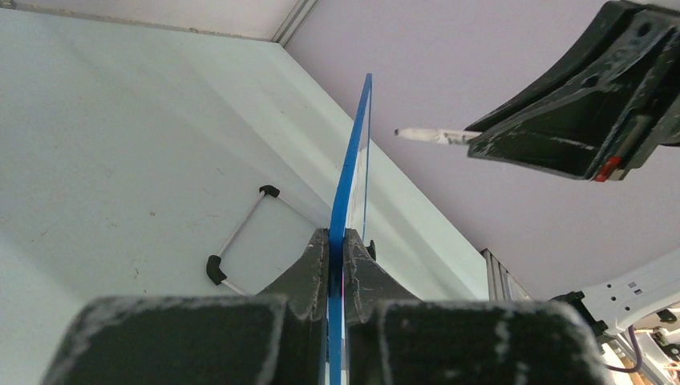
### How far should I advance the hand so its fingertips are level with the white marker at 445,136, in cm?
Around 10.5 cm to go.

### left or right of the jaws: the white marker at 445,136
I'd say right.

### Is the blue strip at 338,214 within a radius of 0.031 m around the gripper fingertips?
Yes.

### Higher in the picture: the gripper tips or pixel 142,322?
The gripper tips are higher in the picture.

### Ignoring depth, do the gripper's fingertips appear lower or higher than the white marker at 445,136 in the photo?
The gripper's fingertips are lower in the photo.

